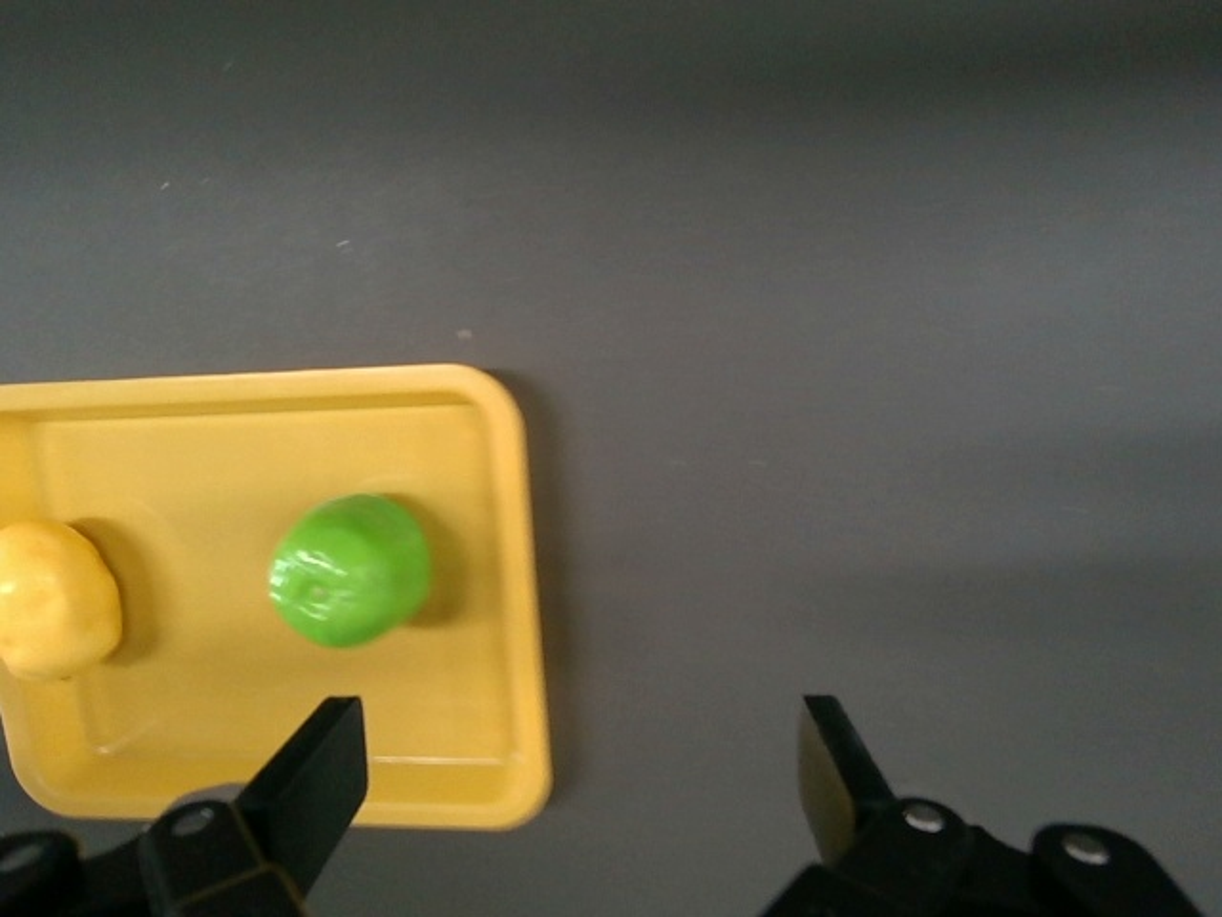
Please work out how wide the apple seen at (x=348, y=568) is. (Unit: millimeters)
80 mm.
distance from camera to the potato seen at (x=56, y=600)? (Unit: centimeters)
38.8 cm.
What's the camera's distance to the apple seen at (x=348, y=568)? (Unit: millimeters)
350 mm.
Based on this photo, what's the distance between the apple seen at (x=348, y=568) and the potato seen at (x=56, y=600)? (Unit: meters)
0.176 m.
